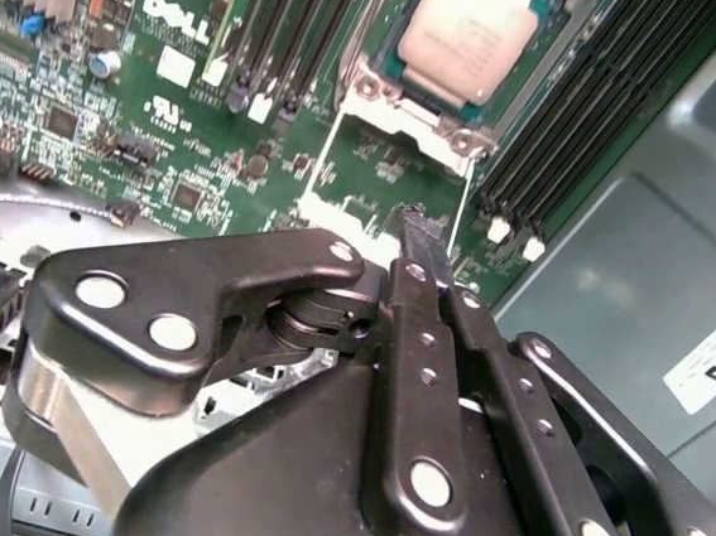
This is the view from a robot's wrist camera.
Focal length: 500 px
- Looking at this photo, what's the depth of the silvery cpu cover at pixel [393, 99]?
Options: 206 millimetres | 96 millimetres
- 206 millimetres
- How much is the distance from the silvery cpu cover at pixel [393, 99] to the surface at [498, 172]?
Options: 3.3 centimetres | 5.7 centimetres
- 5.7 centimetres
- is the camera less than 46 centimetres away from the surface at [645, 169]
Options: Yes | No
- Yes
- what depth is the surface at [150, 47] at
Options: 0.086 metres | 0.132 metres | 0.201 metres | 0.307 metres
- 0.201 metres
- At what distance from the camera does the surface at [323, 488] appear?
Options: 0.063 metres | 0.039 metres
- 0.063 metres
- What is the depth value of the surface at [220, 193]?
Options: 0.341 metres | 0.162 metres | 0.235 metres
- 0.235 metres
